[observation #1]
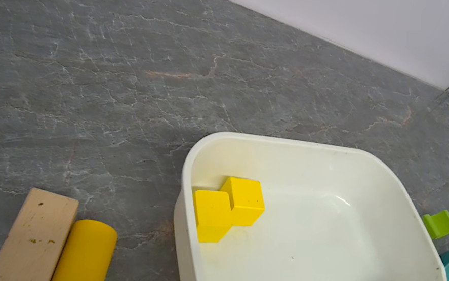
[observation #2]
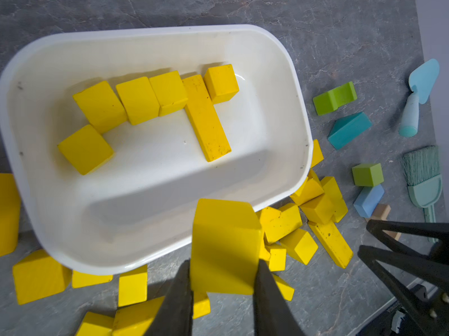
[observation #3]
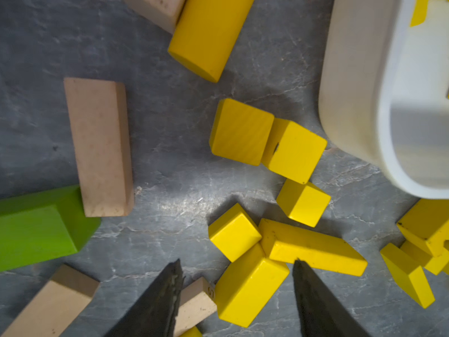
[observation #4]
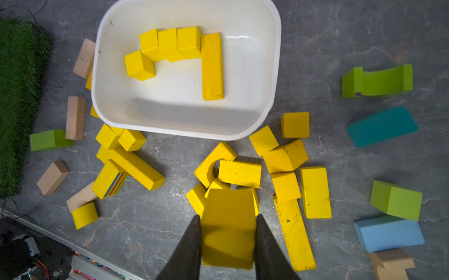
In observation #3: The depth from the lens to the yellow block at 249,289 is 14 cm.
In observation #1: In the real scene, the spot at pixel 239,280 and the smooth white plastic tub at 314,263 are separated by 9 cm, point to point.
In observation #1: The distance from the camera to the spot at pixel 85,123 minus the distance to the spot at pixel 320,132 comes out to -14 cm.
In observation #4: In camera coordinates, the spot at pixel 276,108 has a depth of 23 cm.
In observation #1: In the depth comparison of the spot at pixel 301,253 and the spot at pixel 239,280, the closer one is the spot at pixel 239,280.
